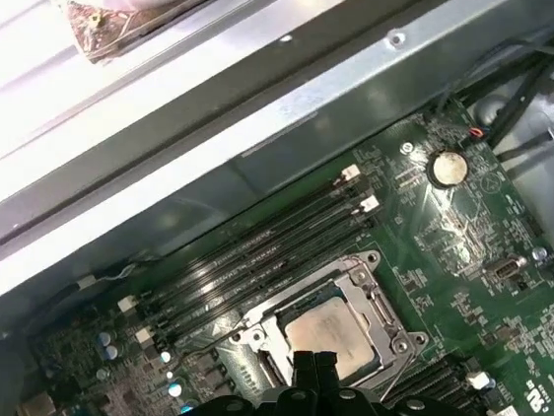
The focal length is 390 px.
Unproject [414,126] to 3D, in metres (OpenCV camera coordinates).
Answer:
(0.084, -0.049, 0.236)

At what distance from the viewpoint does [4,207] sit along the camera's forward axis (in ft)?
0.29

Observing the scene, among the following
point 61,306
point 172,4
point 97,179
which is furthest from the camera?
point 172,4

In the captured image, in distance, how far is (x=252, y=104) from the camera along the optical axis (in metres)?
0.09

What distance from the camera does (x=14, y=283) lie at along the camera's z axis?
91mm

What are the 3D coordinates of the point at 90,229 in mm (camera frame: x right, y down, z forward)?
(-43, 5, 90)

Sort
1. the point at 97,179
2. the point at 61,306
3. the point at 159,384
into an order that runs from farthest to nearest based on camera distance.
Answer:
the point at 159,384 > the point at 61,306 > the point at 97,179

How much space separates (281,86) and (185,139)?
0.03 metres

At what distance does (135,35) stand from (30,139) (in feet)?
0.34

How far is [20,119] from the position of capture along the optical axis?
0.28 m

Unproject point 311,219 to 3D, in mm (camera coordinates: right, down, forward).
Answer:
(21, 7, 233)

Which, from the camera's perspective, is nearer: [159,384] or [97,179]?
[97,179]

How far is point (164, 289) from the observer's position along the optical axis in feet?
0.77

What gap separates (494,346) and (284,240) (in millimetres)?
139

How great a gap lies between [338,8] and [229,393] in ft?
0.68

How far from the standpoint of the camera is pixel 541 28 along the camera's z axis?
0.22 meters

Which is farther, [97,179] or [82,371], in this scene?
[82,371]

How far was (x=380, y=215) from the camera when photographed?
0.23m

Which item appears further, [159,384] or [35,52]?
[35,52]

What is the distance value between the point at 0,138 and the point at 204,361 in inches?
8.28

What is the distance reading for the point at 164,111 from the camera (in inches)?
3.53

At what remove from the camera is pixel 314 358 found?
14.2cm

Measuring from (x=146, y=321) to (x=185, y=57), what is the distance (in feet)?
0.58
